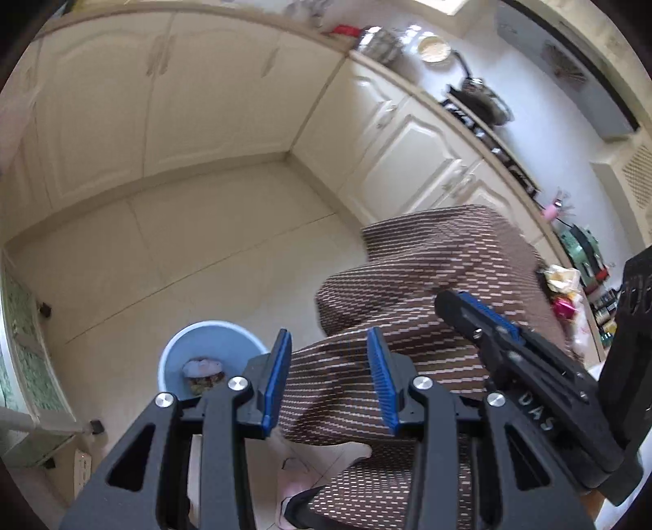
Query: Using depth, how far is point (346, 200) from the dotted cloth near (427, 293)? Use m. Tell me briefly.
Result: Straight-line distance, point (346, 200) to the dotted cloth near (427, 293): 1.077 m.
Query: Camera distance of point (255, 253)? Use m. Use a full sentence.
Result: Point (255, 253) has a depth from the camera of 0.954 m.
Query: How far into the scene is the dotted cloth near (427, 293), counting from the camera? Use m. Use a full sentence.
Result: The dotted cloth near (427, 293) sits 0.282 m from the camera.
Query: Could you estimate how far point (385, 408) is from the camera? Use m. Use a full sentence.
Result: Relative to the camera, point (385, 408) sits at a depth of 0.081 m.
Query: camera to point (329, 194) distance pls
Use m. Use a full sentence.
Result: The camera sees point (329, 194) at a depth of 1.336 m.
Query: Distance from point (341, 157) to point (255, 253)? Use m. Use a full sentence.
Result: Measured point to point, point (255, 253) and point (341, 157) are 0.667 m apart.
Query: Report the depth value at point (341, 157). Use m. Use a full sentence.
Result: Measured from the camera, point (341, 157) is 1.187 m away.
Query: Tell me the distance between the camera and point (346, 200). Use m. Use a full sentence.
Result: The estimated depth of point (346, 200) from the camera is 1.280 m.
